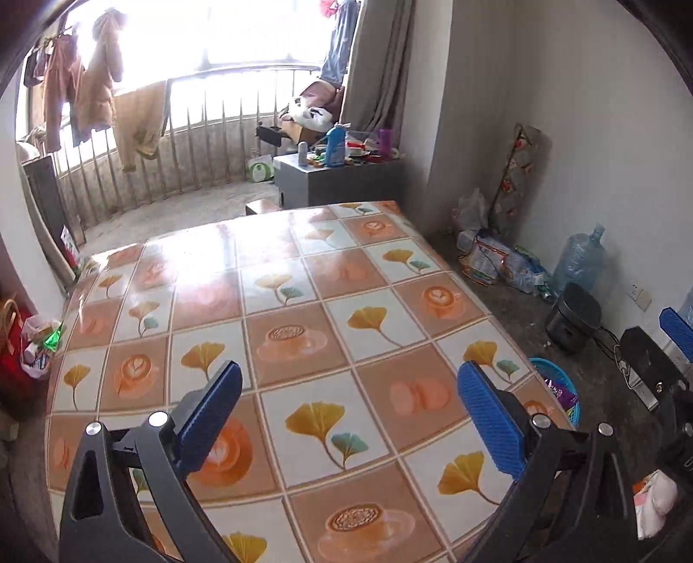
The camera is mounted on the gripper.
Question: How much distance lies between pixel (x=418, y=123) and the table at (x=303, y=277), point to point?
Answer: Approximately 1209 millimetres

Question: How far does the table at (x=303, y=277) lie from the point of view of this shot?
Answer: Approximately 344 millimetres

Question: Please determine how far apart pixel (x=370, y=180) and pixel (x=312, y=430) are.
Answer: Approximately 1137 millimetres

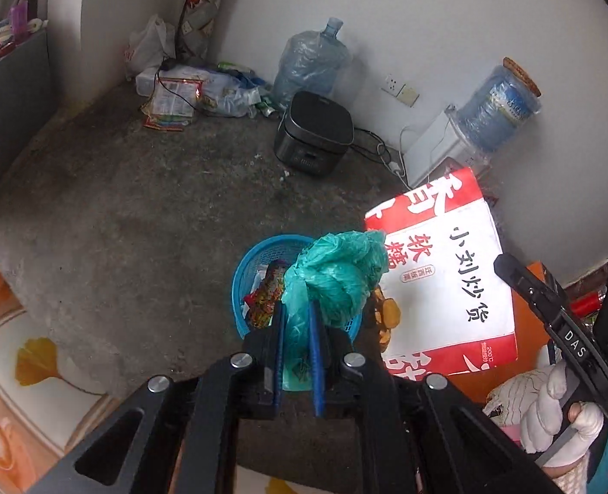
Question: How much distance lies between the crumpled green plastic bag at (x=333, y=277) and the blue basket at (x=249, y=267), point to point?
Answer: Approximately 331 millimetres

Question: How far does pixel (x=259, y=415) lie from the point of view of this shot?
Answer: Approximately 64 millimetres

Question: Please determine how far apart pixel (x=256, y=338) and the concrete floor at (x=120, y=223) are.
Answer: Approximately 660 millimetres

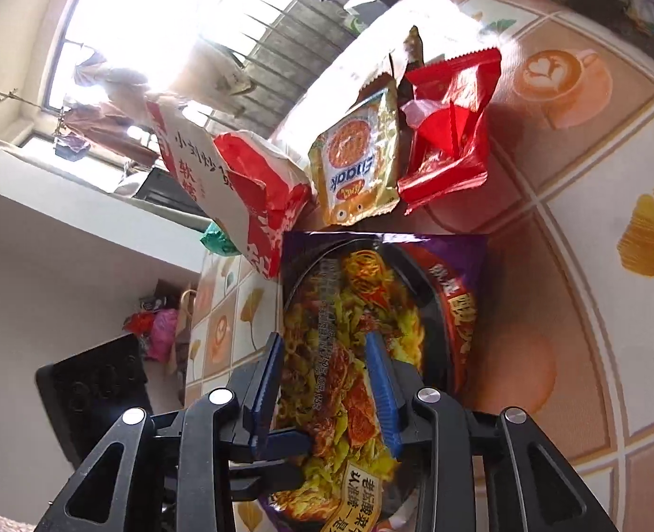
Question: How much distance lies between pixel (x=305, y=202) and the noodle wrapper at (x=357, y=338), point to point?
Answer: Approximately 149 millimetres

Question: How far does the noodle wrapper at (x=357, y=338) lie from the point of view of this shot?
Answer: Approximately 127 millimetres

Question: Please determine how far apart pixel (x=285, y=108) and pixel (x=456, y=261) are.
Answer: Approximately 2341 millimetres

